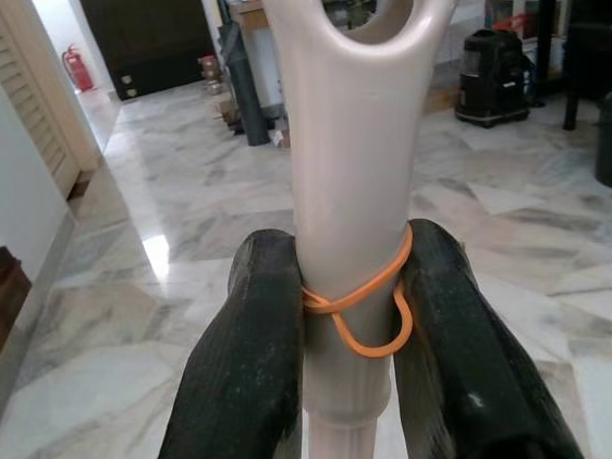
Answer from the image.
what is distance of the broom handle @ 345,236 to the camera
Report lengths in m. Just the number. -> 0.071
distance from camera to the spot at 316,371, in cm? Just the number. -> 9.1
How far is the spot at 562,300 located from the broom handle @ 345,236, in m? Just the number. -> 1.217
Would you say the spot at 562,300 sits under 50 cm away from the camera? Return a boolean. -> false
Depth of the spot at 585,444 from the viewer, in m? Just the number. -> 0.829
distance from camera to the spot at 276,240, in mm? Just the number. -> 84
